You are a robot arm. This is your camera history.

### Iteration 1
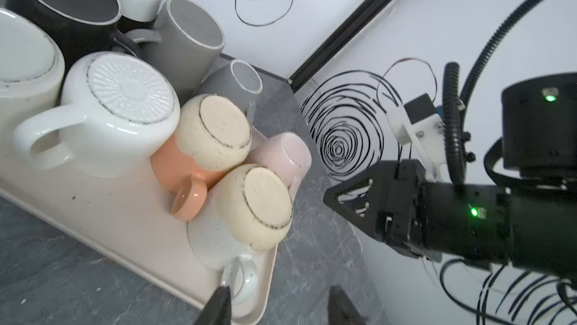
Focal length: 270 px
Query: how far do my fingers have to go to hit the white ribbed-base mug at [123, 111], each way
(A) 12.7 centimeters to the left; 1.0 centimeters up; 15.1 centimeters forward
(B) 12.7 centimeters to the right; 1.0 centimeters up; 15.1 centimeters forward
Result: (A) 12.7 centimeters to the left; 1.0 centimeters up; 15.1 centimeters forward

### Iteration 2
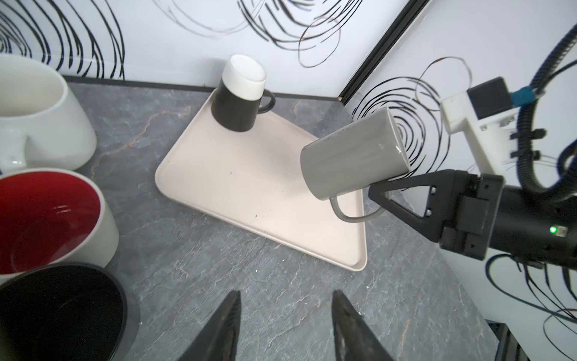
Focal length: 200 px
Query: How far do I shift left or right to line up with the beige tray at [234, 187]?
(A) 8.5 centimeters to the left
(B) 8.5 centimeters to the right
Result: (A) 8.5 centimeters to the left
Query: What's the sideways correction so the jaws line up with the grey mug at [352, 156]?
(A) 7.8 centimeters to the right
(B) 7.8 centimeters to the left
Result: (A) 7.8 centimeters to the right
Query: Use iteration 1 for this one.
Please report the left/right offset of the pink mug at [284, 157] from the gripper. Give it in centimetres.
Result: 1.0 centimeters to the right.
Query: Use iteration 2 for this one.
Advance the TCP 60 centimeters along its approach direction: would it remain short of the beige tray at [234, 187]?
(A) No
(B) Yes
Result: (A) No
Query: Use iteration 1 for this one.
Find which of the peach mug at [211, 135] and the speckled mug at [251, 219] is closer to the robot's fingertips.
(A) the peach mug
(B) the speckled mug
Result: (B) the speckled mug
